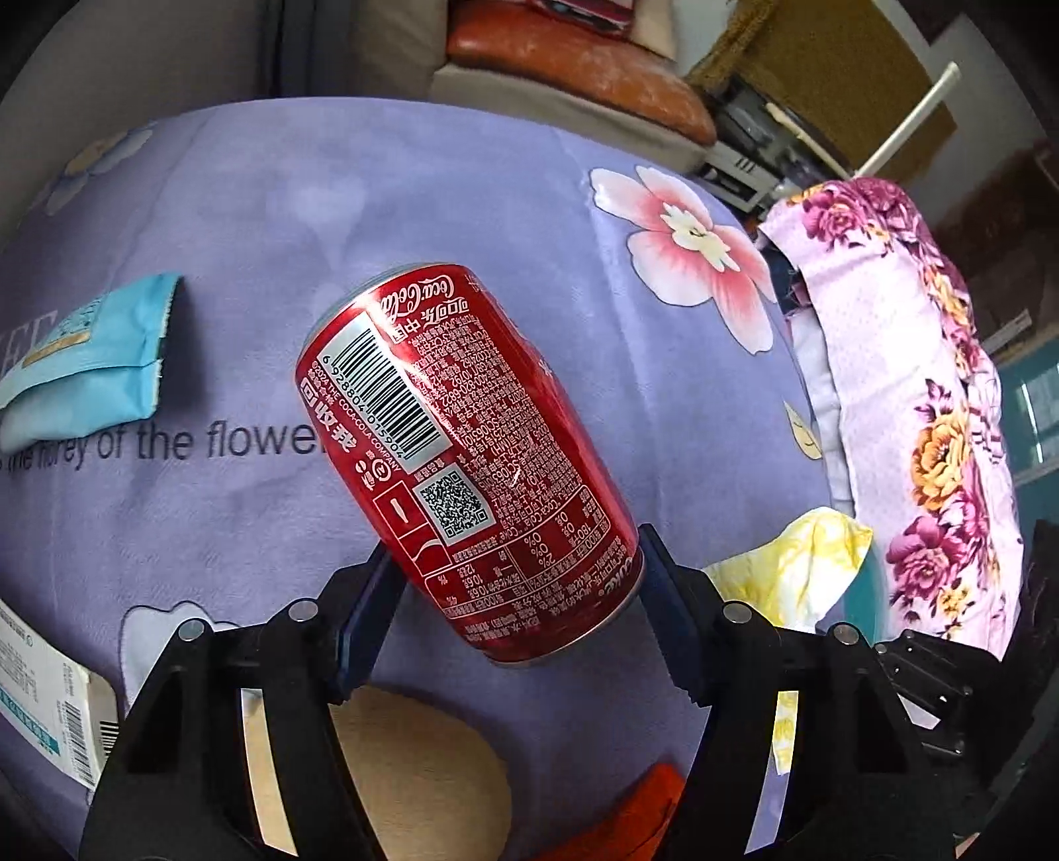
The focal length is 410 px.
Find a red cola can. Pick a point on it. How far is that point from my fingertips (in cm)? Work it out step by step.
Where the fingertips would meet: pixel (517, 537), depth ≈ 13.1 cm
Red cola can: pixel (457, 424), depth ≈ 7.9 cm
Ahead = object depth − fingertip depth = 7.9 − 13.1 = -5.2 cm
Right of the fingertips ≈ -1.2 cm
Down from the fingertips ≈ -3.6 cm
Total distance = √(ahead² + right² + down²) = √((-5.2)² + (-1.2)² + (-3.6)²) = 6.4 cm
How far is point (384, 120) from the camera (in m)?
0.187
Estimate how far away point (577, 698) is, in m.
0.126
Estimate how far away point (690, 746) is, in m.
0.130
